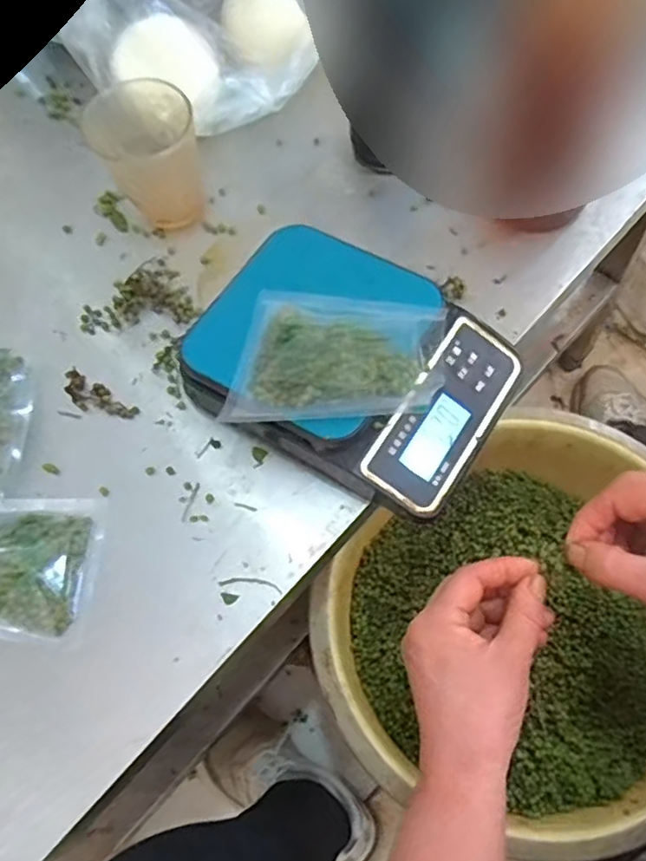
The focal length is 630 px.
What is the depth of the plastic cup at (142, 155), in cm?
52.2
